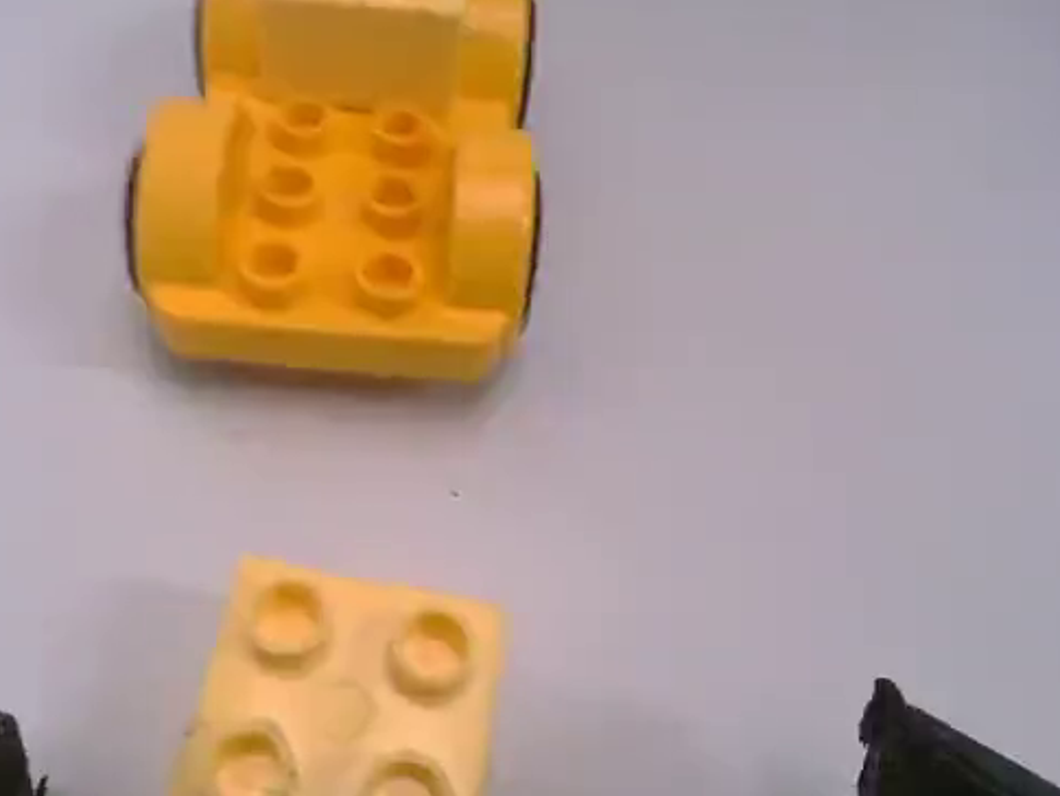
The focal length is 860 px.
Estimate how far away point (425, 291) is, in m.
0.12
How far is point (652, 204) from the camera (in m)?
0.17
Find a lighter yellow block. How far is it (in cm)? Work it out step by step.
Location: (357, 49)
Endpoints: (256, 12), (466, 12)
Size in pixels = 466 - 256 = 210 px
Actual size ~ 3.2 cm
Depth = focal length * actual size / size in pixels = 860 * 3.2 / 210 = 13.1 cm
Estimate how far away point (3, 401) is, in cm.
13.3
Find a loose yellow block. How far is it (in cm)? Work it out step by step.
Location: (335, 753)
Endpoints: (180, 757), (482, 792)
Size in pixels = sqrt((482 - 180)**2 + (792 - 757)**2) = 304 px
Actual size ~ 3.1 cm
Depth = focal length * actual size / size in pixels = 860 * 3.1 / 304 = 8.8 cm
